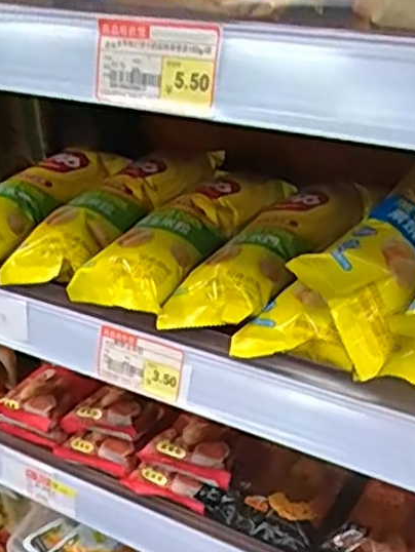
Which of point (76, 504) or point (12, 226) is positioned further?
point (76, 504)

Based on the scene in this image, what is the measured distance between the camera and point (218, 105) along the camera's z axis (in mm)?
337

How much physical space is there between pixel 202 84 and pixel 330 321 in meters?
0.150

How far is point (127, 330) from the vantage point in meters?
0.483

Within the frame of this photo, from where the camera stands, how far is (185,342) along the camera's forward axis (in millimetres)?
466

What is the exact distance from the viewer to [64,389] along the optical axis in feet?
2.166

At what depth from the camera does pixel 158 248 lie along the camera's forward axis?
0.486 m

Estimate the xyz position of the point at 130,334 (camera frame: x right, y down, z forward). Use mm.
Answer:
(-52, 42, 481)

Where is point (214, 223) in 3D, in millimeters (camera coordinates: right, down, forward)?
(6, -38, 531)

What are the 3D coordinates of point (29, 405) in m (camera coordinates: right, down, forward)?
(-0.164, 0.122, 0.652)

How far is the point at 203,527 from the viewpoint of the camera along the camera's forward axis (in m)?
0.573

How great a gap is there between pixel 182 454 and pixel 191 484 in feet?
0.111

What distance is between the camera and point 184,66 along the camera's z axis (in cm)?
34.6

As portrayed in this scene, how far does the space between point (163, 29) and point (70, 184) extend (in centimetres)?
29.1

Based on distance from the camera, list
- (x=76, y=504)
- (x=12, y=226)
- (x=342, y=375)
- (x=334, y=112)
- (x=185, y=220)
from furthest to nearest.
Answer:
(x=76, y=504) > (x=12, y=226) > (x=185, y=220) > (x=342, y=375) > (x=334, y=112)

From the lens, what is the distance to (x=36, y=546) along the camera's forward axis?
30.38 inches

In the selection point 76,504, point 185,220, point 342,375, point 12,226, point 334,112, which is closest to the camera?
point 334,112

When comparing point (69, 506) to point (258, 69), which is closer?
point (258, 69)

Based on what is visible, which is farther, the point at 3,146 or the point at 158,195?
the point at 3,146

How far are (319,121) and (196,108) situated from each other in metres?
0.065

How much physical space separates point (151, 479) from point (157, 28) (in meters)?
0.388

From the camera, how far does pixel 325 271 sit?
37.5 cm

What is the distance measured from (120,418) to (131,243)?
0.186 metres
